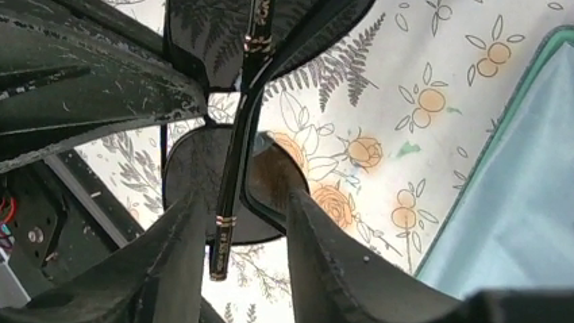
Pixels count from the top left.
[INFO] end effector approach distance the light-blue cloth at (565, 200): 33 millimeters
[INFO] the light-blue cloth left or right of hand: right
